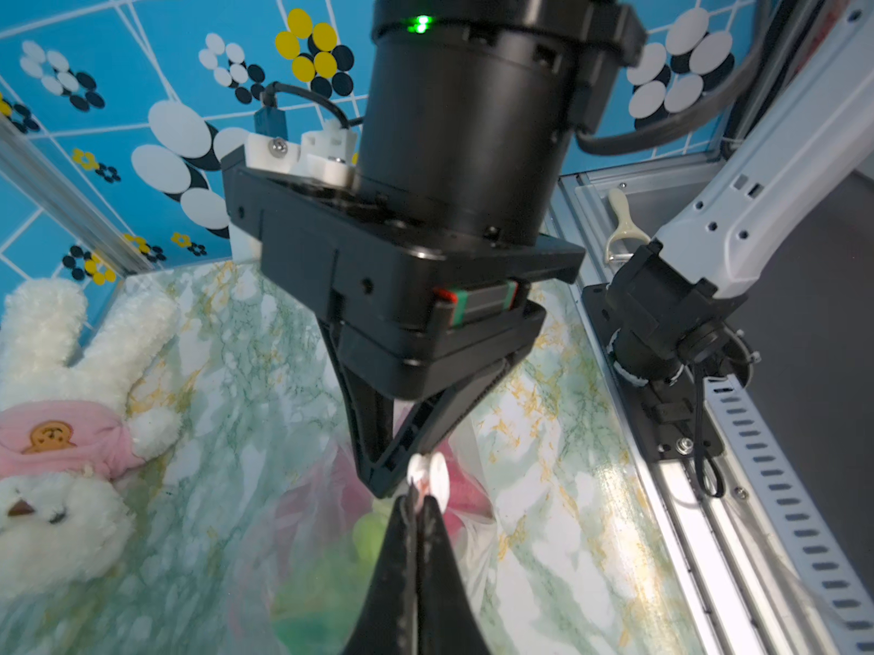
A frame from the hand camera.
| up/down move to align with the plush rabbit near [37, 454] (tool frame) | Down by 0.187 m |
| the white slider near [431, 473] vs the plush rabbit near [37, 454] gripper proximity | The white slider |
